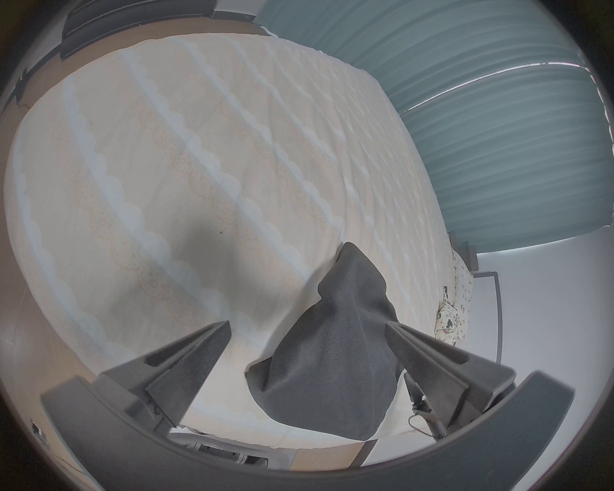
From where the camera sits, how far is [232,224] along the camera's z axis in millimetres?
129

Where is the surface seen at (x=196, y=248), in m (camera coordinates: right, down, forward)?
(-0.080, 0.002, 0.109)

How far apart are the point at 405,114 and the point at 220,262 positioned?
161.1cm

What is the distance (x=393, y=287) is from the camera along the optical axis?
0.969 feet

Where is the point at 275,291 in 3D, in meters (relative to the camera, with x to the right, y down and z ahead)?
(-0.027, 0.041, 0.144)

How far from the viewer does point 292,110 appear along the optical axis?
0.20 m

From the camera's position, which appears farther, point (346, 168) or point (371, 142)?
point (371, 142)

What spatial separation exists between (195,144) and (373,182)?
29.6 centimetres

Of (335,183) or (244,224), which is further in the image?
(335,183)

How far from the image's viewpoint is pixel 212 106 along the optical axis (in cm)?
12.4

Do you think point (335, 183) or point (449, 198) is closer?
point (335, 183)

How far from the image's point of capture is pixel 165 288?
0.298 feet

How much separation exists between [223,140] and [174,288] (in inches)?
5.26

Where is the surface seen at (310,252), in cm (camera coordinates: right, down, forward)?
(0.6, 0.7, 17.6)

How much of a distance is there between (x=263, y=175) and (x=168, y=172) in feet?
0.28

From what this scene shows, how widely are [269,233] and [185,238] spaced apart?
7.0 cm

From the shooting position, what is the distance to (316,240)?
183mm

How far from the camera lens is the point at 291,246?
162mm

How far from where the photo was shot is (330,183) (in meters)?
0.21

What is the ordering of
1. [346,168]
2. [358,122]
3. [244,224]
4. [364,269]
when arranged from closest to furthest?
[244,224] → [364,269] → [346,168] → [358,122]

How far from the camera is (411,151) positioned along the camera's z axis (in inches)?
27.30

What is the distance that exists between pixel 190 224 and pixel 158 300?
0.06 metres

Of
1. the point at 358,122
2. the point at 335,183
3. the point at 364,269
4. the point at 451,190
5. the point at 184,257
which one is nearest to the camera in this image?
the point at 184,257
